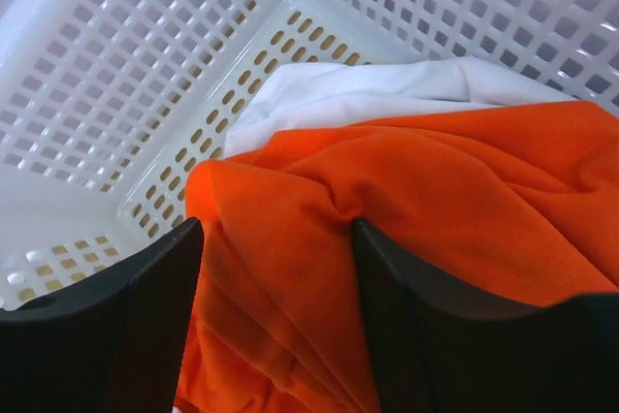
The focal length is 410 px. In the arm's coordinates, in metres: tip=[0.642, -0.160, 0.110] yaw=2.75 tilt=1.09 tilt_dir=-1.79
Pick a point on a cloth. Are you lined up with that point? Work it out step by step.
Cloth: pixel (500, 196)
Going straight down, the gripper lands at: (275, 227)
Error right in the picture ~ 0.077 m
Error up in the picture ~ 0.007 m
Picture right, in the arm's axes = (cos(yaw), sin(yaw)) = (cos(2.75), sin(2.75)) = (-0.924, 0.382)
Picture up, in the arm's axes = (-sin(yaw), cos(yaw)) = (-0.382, -0.924)
Move = error right * picture right + error up * picture up = 0.077 * (-0.924, 0.382) + 0.007 * (-0.382, -0.924) = (-0.074, 0.023) m
New position = tip + move = (0.642, -0.160) + (-0.074, 0.023) = (0.568, -0.137) m
Length of the move = sqrt((-0.074)**2 + 0.023**2) = 0.077 m
Lined up (within 0.02 m)? 0.077 >= 0.02, so no
